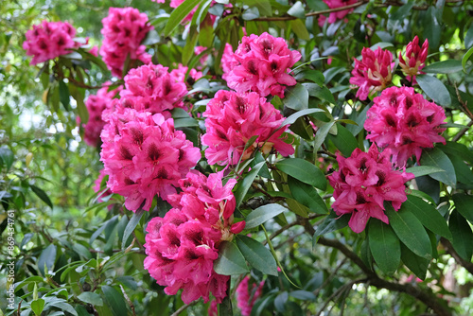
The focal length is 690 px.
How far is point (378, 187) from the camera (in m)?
1.16
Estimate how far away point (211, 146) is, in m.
1.18
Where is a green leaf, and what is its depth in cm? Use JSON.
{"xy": [384, 246], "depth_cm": 115.7}
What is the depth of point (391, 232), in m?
1.17
